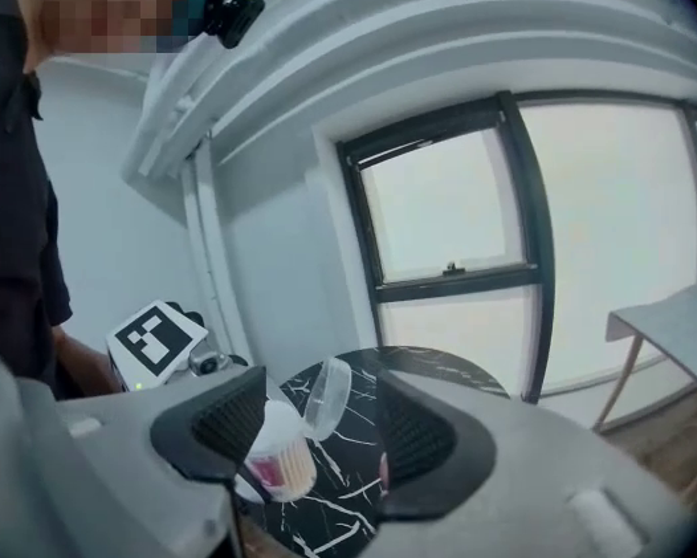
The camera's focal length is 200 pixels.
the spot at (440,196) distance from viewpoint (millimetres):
949
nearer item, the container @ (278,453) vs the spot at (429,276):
container @ (278,453)
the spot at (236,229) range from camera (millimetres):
1063
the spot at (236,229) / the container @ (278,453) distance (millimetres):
1221
